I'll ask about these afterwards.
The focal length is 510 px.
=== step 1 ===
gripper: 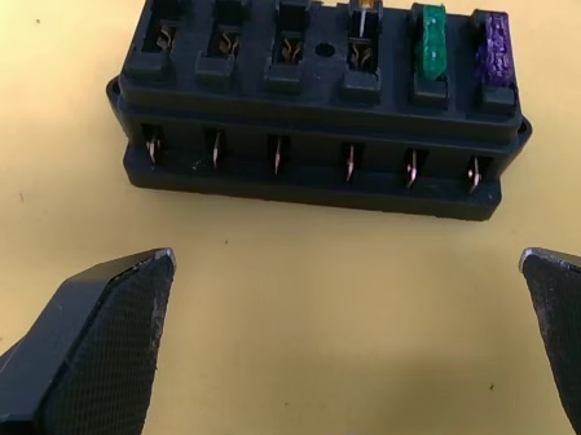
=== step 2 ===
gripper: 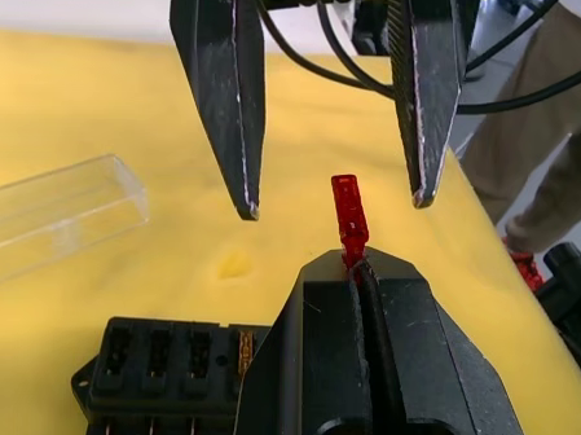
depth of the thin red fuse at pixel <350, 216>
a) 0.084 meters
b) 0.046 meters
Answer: a) 0.084 meters
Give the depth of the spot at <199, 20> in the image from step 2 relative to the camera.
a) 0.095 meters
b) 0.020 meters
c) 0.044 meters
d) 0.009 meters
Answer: a) 0.095 meters
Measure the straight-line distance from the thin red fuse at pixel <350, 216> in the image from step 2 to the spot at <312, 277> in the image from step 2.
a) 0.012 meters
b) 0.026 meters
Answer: a) 0.012 meters
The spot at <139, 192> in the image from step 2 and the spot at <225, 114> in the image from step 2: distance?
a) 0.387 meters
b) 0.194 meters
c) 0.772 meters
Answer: b) 0.194 meters
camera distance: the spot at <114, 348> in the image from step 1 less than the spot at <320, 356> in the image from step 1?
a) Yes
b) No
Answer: a) Yes
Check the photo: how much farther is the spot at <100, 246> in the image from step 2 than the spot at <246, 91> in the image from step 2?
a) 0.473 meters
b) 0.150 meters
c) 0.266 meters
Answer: b) 0.150 meters
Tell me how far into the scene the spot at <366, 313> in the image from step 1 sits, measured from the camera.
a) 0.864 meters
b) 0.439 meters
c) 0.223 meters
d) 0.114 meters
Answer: d) 0.114 meters
